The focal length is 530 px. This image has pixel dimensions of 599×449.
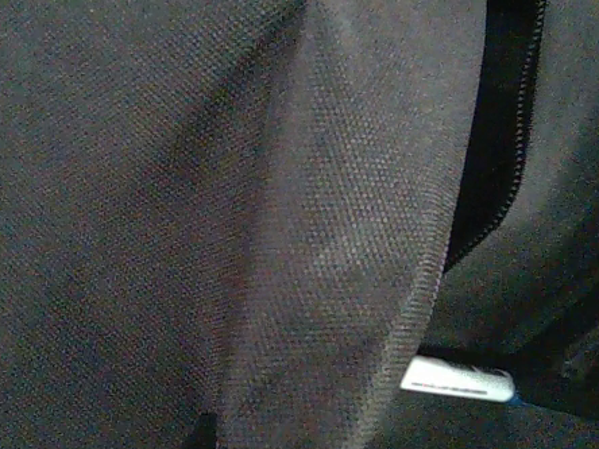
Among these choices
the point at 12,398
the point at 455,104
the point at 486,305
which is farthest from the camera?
the point at 486,305

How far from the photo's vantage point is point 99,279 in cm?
12.9

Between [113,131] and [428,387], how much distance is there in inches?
4.60

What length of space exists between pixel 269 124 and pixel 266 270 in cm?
3.2

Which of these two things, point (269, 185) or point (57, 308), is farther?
point (57, 308)

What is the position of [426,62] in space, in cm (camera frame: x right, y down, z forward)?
(2.4, -3.1, 10.6)

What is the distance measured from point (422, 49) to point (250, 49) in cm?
3.5

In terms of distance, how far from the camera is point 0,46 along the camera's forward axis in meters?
0.132

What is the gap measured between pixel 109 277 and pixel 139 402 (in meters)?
0.032

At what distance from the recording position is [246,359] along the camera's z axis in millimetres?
82

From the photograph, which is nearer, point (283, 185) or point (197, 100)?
point (283, 185)

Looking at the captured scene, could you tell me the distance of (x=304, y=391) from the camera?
0.077 meters

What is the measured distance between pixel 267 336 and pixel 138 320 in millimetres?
57

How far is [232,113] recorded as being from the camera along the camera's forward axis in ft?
0.375

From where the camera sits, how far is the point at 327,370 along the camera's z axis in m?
0.078

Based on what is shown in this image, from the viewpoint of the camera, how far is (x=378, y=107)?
0.095 metres

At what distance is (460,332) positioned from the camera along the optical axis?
0.558 feet

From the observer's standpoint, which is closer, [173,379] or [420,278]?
[420,278]

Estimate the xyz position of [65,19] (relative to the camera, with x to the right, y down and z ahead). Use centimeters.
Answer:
(-5.9, -5.2, 13.0)

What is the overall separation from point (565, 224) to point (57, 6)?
0.490 feet

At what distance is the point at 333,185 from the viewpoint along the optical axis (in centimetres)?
8.8

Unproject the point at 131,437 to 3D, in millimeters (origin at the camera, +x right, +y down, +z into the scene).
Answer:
(-42, 53, 125)

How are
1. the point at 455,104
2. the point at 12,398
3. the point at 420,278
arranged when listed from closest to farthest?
the point at 420,278
the point at 455,104
the point at 12,398
